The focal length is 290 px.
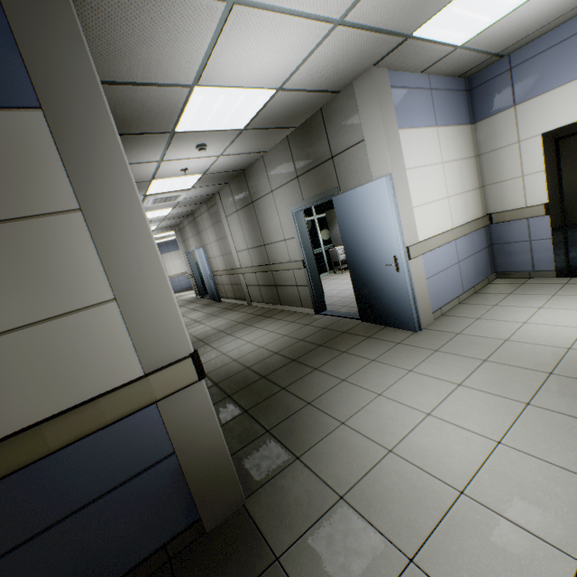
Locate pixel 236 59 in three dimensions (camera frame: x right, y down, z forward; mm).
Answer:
(-460, -2036, 2561)

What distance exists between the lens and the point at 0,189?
1.35 meters

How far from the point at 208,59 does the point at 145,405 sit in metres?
2.76

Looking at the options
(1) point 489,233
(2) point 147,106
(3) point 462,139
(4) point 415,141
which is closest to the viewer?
(2) point 147,106

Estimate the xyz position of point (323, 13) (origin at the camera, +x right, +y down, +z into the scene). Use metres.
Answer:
(0.28, -2.19, 2.30)

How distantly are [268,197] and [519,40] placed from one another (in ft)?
14.1

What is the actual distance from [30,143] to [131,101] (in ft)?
5.72

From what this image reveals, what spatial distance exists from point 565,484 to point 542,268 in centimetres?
409

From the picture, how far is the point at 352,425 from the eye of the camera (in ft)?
8.07

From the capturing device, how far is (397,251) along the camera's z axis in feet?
12.0

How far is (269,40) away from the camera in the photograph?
243 cm

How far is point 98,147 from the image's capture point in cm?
153

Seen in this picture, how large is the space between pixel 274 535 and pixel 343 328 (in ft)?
10.7

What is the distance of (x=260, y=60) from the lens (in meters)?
2.68

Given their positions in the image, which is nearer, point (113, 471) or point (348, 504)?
point (113, 471)

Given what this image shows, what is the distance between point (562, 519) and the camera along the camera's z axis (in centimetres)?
143

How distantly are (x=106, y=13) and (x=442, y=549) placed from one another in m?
3.58

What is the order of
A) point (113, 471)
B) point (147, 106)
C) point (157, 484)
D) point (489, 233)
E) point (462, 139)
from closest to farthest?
1. point (113, 471)
2. point (157, 484)
3. point (147, 106)
4. point (462, 139)
5. point (489, 233)

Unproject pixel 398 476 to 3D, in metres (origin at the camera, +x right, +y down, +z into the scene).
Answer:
(0.72, 1.23, 1.89)

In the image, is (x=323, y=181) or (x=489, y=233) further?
(x=489, y=233)

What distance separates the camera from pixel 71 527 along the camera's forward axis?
1.51 meters

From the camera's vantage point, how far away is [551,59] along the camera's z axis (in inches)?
148

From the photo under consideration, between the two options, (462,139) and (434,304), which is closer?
(434,304)
